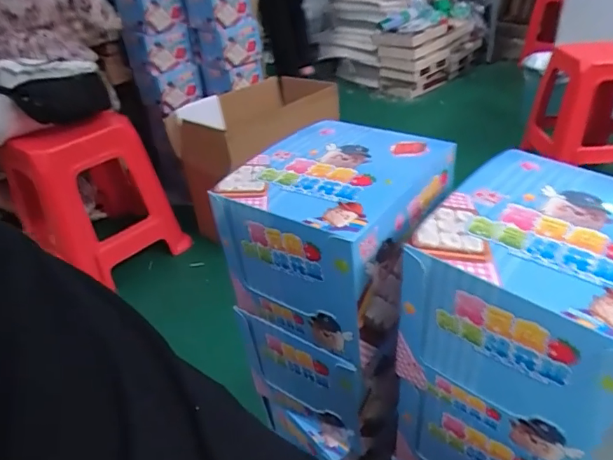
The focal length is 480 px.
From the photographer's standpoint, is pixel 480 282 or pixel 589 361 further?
pixel 480 282

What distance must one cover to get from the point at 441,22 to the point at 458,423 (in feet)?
7.984

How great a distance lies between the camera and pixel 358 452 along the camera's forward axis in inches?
19.06

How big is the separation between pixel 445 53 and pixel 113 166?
65.25 inches

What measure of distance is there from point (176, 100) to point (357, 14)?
1385 mm

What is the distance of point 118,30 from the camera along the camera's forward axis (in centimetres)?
179.0

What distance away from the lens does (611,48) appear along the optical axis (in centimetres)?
151.2

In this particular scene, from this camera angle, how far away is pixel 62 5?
1630 mm

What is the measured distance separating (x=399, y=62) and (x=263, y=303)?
2.183 metres

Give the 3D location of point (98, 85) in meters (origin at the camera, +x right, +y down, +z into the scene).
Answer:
(-0.625, -0.436, 1.494)

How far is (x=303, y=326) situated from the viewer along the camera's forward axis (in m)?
0.424

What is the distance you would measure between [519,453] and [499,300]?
13.7 cm

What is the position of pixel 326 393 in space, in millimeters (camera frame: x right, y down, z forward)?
(19, 156, 462)

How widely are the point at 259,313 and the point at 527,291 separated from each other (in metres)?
0.258

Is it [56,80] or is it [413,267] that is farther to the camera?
[56,80]

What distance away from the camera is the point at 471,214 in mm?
323

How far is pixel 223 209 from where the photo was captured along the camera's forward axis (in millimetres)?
413

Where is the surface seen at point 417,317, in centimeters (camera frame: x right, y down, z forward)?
(7.9, 6.2, 33.6)

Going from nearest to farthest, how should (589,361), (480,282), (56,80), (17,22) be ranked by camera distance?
(589,361)
(480,282)
(56,80)
(17,22)

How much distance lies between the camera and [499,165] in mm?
370

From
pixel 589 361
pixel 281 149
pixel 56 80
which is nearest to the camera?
pixel 589 361

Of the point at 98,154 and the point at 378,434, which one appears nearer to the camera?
the point at 378,434

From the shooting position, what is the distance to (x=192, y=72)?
1.837 metres
